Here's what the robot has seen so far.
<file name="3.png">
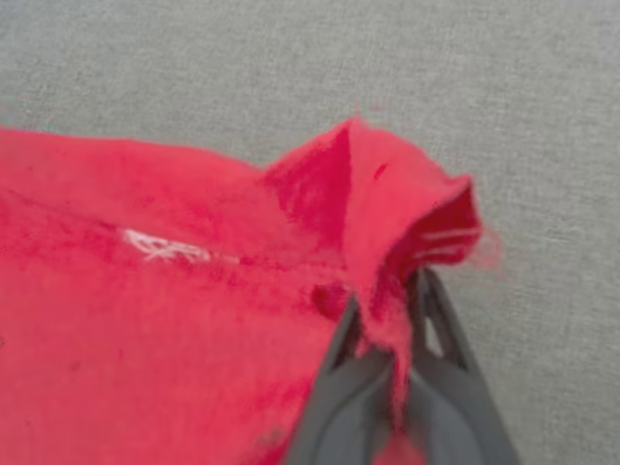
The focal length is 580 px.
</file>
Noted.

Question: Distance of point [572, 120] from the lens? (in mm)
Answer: about 248 mm

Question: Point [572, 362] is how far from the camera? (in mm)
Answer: about 207 mm

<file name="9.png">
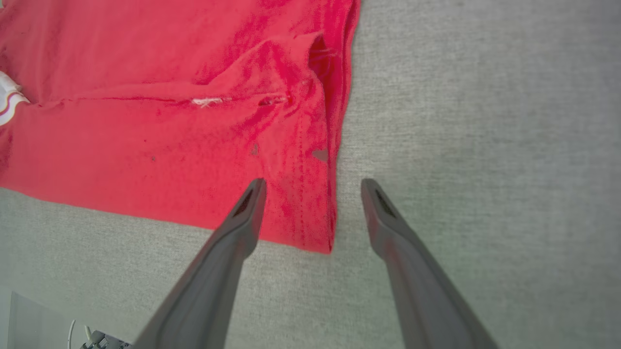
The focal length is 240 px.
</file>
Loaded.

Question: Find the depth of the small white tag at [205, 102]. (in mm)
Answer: about 146 mm

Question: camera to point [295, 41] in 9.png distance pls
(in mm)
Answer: about 125 mm

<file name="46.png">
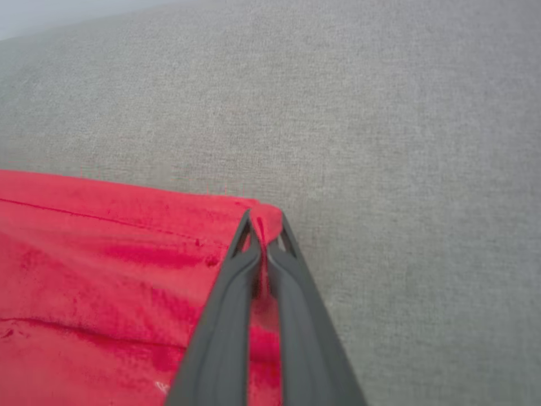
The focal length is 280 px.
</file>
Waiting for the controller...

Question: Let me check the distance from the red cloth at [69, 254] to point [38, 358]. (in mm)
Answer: about 72 mm

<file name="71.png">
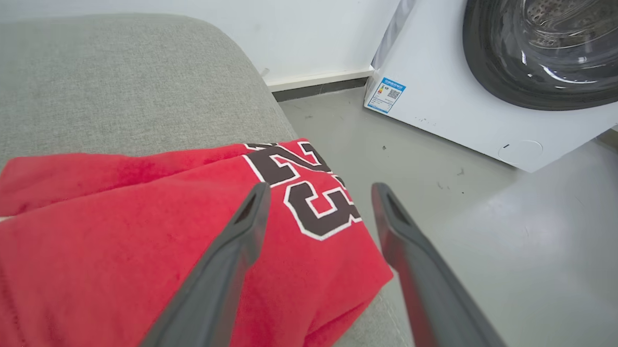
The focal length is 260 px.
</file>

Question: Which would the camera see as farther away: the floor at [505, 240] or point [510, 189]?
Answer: point [510, 189]

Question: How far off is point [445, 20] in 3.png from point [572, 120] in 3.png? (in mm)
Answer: about 88 mm

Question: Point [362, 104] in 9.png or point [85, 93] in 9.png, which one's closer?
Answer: point [362, 104] in 9.png

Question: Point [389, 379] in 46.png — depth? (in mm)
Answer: about 153 mm

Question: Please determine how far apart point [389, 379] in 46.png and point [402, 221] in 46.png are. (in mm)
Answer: about 91 mm

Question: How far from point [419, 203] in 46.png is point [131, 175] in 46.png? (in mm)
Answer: about 220 mm

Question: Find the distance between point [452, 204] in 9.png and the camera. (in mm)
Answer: about 111 mm

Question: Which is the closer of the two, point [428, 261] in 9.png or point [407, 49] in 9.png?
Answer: point [428, 261] in 9.png

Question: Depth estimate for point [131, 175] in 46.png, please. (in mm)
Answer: about 228 mm

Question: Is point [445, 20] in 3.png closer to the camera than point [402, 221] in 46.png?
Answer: no

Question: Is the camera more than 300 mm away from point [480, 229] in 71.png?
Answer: yes

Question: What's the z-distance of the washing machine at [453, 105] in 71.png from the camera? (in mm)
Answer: about 760 mm

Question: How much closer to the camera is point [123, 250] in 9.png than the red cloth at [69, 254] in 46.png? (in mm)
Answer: 33 mm

